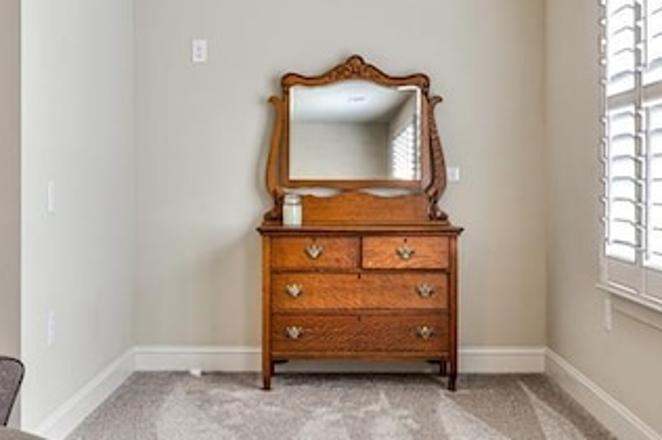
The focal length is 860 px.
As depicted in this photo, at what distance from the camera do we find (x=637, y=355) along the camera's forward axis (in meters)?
3.42

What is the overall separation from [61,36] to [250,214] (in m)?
1.67

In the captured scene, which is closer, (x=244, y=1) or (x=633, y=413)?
(x=633, y=413)

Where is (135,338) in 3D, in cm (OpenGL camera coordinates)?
(-108, -65, -463)

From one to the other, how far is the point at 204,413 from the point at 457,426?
1078mm

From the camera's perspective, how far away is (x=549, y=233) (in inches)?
187

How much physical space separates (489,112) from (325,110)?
89 cm

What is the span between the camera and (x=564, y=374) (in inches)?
174

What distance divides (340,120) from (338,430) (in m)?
1.81

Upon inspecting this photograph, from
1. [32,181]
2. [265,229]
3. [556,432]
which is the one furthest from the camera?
[265,229]

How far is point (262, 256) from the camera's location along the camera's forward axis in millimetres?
4302

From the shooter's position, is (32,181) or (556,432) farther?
(556,432)

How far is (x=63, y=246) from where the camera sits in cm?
338

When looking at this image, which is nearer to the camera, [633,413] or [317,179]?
[633,413]

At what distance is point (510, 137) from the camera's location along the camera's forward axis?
4.85 metres

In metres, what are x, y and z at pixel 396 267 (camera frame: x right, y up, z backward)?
(0.32, -0.23, -4.37)

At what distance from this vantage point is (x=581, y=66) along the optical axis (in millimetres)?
4177

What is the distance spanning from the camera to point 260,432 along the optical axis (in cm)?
350

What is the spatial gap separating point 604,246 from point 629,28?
2.92 ft

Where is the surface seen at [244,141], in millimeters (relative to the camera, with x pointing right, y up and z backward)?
(-481, 432, -4704)

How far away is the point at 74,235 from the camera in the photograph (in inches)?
139

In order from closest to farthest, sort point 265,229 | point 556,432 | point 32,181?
1. point 32,181
2. point 556,432
3. point 265,229

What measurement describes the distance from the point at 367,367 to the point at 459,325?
1.81 feet
